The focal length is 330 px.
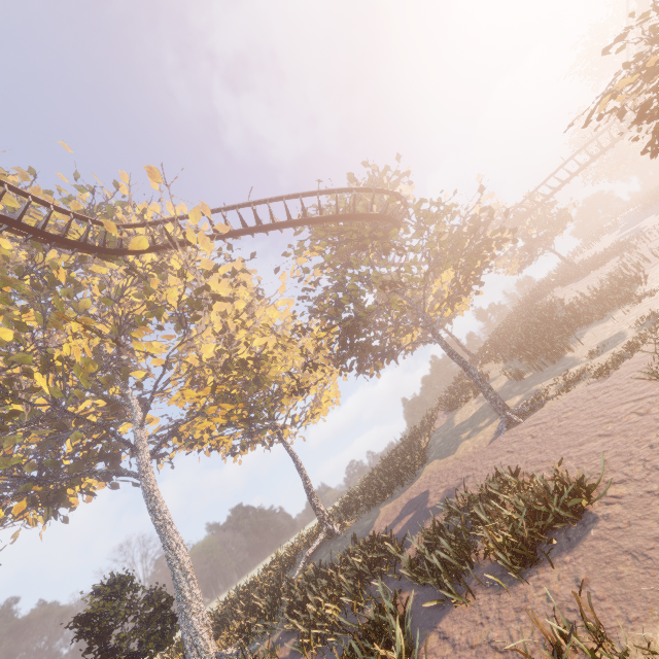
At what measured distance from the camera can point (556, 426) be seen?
1418 cm

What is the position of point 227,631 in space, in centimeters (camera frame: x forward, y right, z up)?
(1881, -585, -1725)

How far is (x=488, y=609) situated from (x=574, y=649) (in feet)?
6.88

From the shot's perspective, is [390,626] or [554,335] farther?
[554,335]

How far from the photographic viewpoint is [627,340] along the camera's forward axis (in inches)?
674

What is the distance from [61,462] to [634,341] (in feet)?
128

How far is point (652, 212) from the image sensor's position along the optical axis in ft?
123

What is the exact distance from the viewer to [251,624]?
18.1 metres

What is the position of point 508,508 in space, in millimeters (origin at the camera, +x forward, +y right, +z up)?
(11008, 5968, -5968)

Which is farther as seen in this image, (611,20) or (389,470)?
(611,20)

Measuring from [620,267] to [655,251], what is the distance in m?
2.86

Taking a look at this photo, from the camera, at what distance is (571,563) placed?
7.21 m

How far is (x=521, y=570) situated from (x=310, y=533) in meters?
22.5

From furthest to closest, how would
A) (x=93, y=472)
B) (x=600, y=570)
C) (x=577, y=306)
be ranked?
(x=577, y=306)
(x=93, y=472)
(x=600, y=570)

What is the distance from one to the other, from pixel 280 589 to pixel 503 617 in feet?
54.8

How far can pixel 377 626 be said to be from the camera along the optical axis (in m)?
9.02

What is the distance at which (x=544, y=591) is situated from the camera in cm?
705

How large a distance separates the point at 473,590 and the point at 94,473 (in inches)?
837

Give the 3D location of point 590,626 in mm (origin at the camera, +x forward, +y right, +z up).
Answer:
(5633, 4462, -5078)

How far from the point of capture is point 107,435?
2644 cm

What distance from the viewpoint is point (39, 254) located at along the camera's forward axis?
68.8ft

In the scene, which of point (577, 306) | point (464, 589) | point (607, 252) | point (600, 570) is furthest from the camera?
point (607, 252)

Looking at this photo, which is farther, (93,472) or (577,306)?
(577,306)
